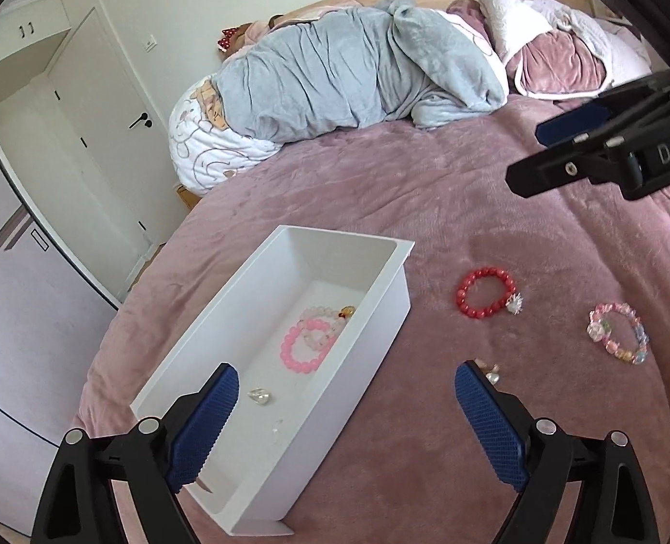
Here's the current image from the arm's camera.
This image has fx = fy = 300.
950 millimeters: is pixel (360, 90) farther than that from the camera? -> no
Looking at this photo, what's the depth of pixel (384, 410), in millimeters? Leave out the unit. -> 252
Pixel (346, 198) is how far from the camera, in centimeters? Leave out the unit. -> 57.0
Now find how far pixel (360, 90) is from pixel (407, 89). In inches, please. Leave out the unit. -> 5.6
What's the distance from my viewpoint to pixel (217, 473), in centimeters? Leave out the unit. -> 25.2
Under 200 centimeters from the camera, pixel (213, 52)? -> yes
